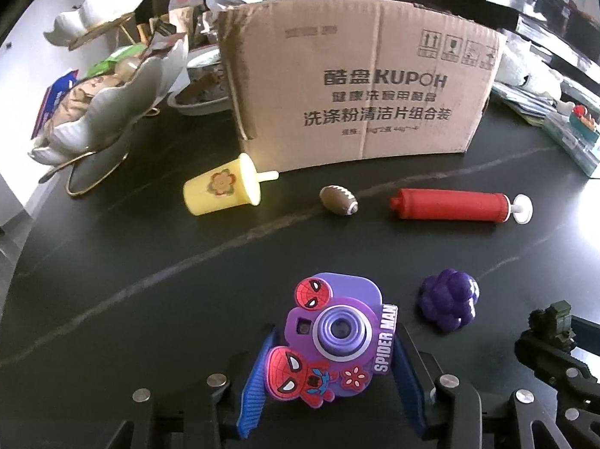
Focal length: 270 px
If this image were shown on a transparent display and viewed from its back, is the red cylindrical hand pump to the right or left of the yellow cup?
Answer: left
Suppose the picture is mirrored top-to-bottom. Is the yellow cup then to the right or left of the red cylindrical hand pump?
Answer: left
